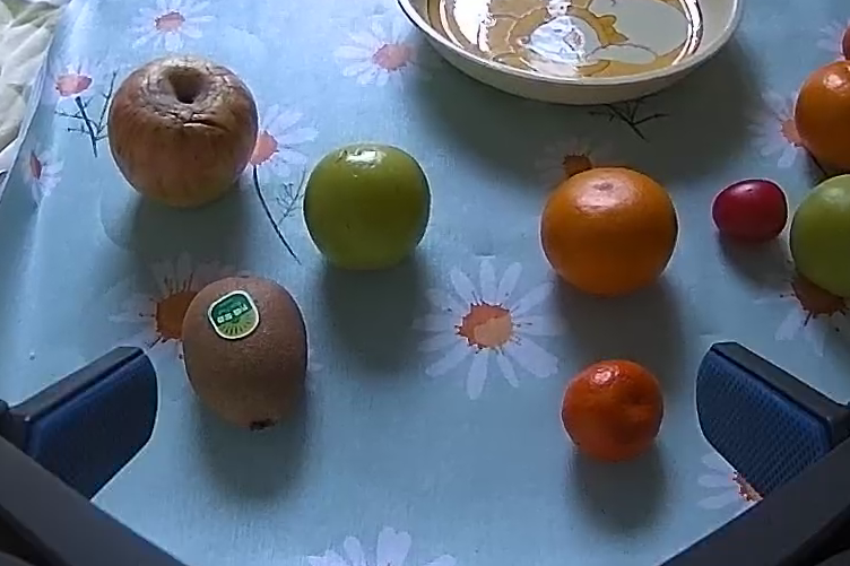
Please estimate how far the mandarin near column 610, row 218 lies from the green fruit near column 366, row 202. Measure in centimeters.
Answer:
10.0 cm
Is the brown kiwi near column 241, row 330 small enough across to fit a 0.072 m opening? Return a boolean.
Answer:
true
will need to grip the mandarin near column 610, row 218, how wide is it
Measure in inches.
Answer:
2.2 in
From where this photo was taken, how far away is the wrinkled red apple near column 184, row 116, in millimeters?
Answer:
362 mm
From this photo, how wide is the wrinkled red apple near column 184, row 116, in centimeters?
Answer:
6.9 cm
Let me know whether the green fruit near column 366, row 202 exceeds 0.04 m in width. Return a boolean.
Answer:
true
